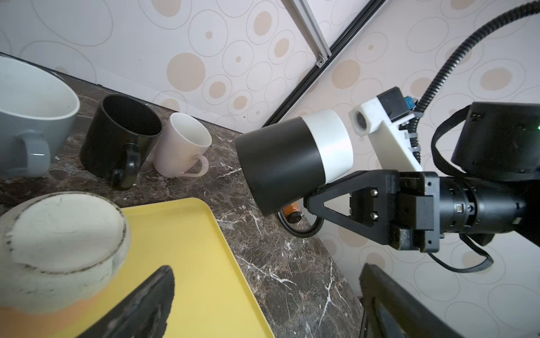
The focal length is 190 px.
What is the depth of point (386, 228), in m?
0.180
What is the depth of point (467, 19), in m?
0.552
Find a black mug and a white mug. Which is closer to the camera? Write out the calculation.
Black mug: at (124, 130), depth ≈ 24.8 cm
White mug: at (184, 141), depth ≈ 31.8 cm
Depths: 24.8 < 31.8
Closer to the camera: black mug
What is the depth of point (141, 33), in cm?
41.0
